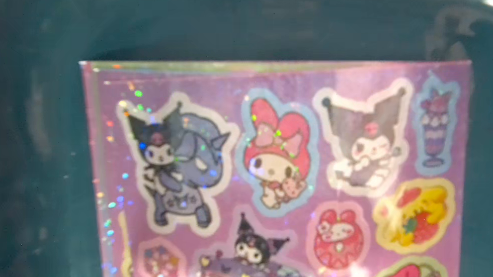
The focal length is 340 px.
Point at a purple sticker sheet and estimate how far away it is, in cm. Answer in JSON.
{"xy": [278, 179], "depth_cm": 7.9}
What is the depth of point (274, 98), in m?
0.075
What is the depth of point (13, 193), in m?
0.080
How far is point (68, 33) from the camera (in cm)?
7.8
